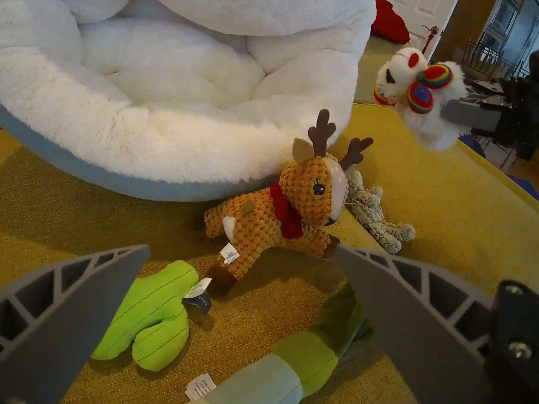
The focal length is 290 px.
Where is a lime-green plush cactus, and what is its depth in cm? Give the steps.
Position in the image: (151, 316)
Endpoints: (133, 358), (187, 263)
Apparent span = sqrt((187 - 133)**2 + (358 - 263)**2) = 109 px
Real span ~ 8.6 cm
Depth = focal length * real span / apparent span = 290 * 8.6 / 109 = 22.9 cm
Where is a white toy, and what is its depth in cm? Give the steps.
Position in the image: (415, 87)
Endpoints: (403, 121), (458, 64)
Apparent span = sqrt((458 - 403)**2 + (121 - 64)**2) = 79 px
Real span ~ 7.5 cm
Depth = focal length * real span / apparent span = 290 * 7.5 / 79 = 27.5 cm
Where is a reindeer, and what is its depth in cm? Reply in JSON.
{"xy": [288, 214], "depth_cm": 28.0}
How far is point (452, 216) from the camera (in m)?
0.468
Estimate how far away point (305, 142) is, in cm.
26.3
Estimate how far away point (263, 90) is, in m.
0.462
